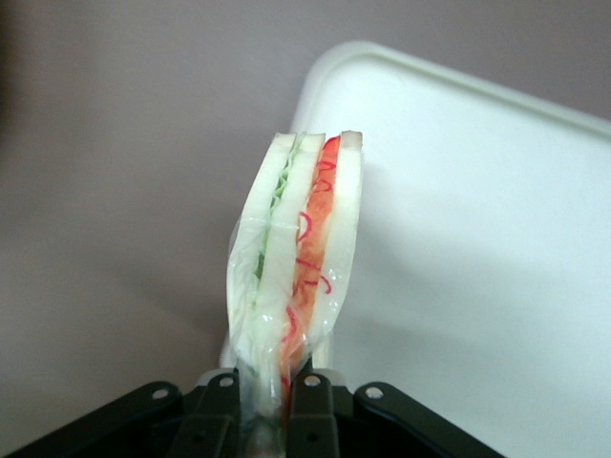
[INFO] the spot at pixel (575, 153) → the wrapped sandwich located at (296, 277) length (cm): 20.7
[INFO] Euclidean the spot at pixel (206, 340)–the spot at pixel (93, 442) (cm): 20.3
[INFO] the spot at pixel (206, 340) depth from viewpoint (cm): 28.9
[INFO] measured depth of the wrapped sandwich located at (296, 277) (cm): 13.7
